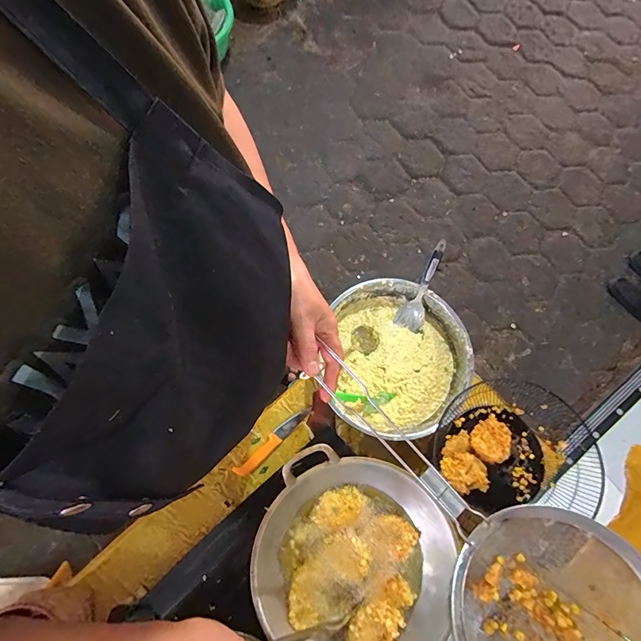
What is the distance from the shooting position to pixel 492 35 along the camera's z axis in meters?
1.821

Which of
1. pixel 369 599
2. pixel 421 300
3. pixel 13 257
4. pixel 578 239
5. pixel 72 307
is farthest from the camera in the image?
pixel 578 239

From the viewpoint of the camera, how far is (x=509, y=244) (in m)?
1.501

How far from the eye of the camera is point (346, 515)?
2.416ft

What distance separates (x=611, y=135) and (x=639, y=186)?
0.266m

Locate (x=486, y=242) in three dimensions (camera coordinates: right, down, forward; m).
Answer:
(0.679, -0.319, 1.495)

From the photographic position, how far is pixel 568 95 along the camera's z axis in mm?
1759

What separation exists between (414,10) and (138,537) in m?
2.517

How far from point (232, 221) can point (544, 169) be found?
1.798 m

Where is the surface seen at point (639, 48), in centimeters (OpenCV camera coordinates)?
(154.1, -131.5, 176.4)

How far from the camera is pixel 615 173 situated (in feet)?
5.210

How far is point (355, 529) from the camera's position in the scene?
0.732m

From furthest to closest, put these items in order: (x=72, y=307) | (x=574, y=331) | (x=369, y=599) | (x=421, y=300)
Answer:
(x=574, y=331) → (x=421, y=300) → (x=369, y=599) → (x=72, y=307)

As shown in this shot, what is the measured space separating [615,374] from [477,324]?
0.511 metres

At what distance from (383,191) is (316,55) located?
2.489 feet

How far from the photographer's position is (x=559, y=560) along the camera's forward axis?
406 mm

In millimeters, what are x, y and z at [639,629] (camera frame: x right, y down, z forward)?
(325, 315, 372)

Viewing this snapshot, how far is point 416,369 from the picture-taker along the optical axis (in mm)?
930

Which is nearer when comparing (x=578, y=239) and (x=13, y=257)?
(x=13, y=257)

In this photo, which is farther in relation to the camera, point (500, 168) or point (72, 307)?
point (500, 168)

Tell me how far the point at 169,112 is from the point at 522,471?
3.013 ft

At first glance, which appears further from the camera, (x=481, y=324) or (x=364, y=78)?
(x=364, y=78)

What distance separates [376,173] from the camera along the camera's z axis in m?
1.592
